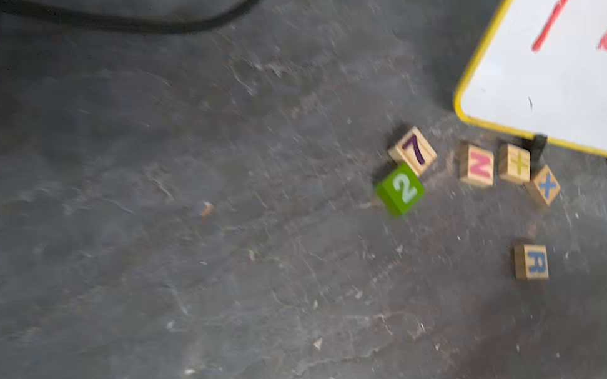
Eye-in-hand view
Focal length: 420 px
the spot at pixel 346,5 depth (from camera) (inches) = 14.3
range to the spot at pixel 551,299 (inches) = 14.4
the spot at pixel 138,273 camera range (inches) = 11.1
